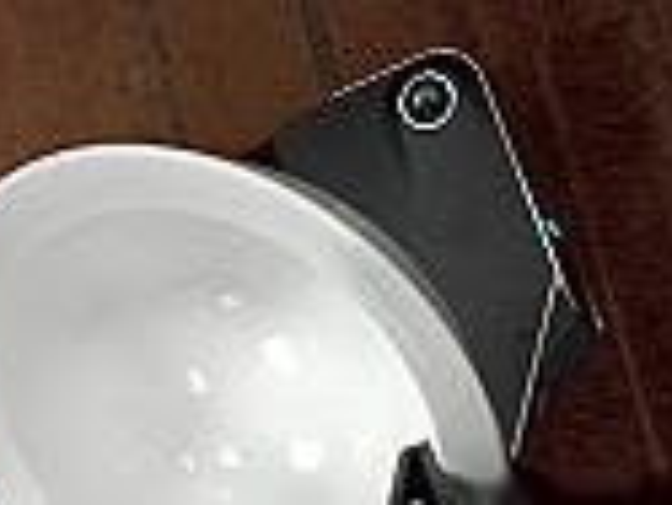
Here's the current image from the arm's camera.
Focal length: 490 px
Is pixel 513,443 located more distant from the camera compared to pixel 567,233? Write 1 for yes and 0 for no.
Answer:
0
depth of pixel 110,24
I need it in mm. Tell me briefly.
Answer:
The camera is 1004 mm from pixel 110,24.
Next: depth of pixel 169,34 minus depth of pixel 346,196. I need it in mm. Tell me briefly.
Answer:
It's 416 mm farther away.
Looking at this photo, what's the depth of pixel 594,448? I need it in mm. Tell me briefly.
Answer:
Pixel 594,448 sits about 652 mm away.
